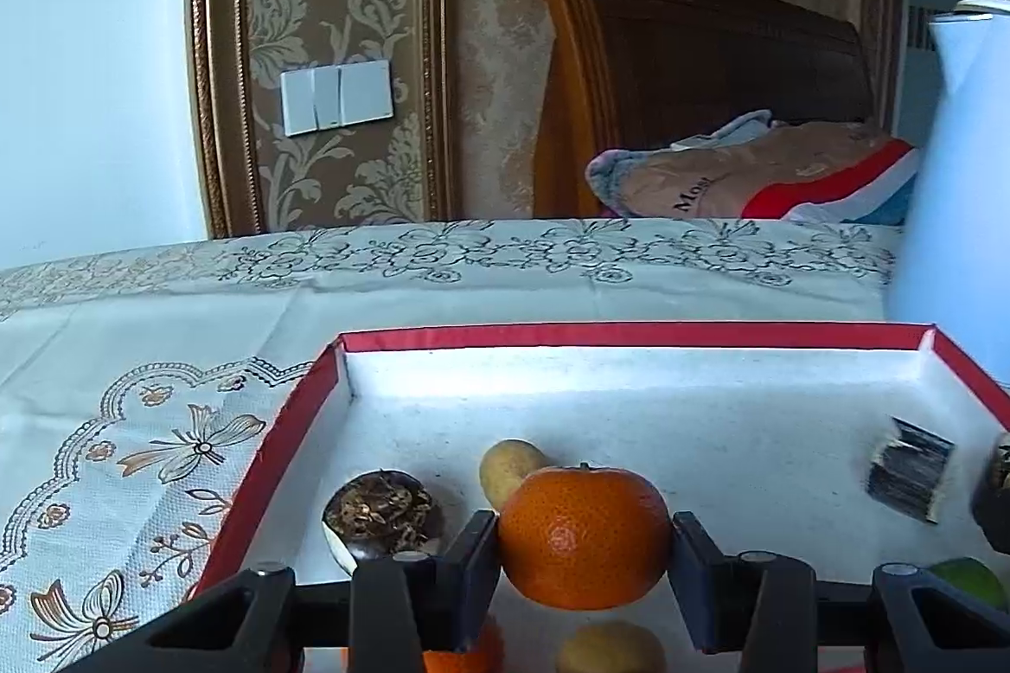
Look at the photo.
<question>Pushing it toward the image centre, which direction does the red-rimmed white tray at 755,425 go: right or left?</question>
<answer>left</answer>
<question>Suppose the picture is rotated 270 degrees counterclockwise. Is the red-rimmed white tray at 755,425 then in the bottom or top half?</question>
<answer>bottom</answer>
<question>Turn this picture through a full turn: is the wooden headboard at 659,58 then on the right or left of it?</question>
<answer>right</answer>
